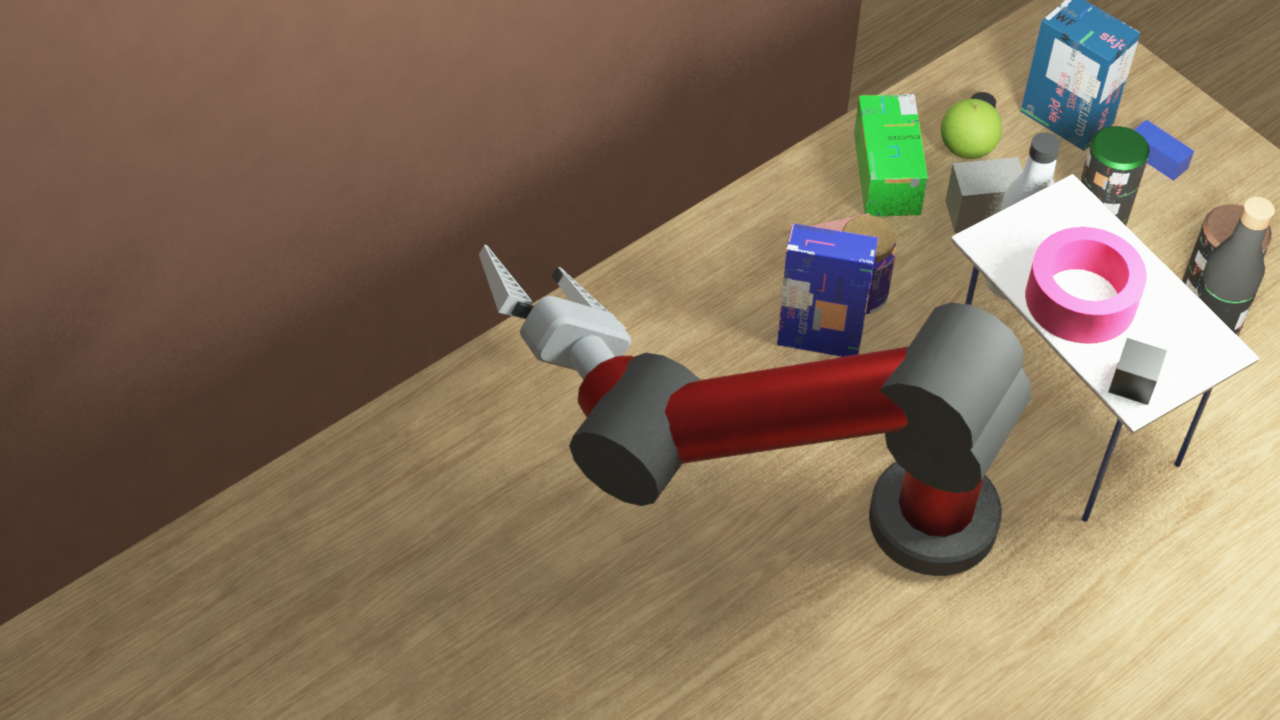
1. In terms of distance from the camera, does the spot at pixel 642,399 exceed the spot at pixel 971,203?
no
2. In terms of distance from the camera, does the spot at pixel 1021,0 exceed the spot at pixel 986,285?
yes
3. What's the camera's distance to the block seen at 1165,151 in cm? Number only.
228
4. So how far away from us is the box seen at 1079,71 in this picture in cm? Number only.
224
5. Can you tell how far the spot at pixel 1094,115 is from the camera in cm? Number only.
227
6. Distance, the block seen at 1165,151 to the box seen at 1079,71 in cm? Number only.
15
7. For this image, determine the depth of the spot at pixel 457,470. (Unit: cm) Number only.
205
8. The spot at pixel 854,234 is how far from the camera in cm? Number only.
202
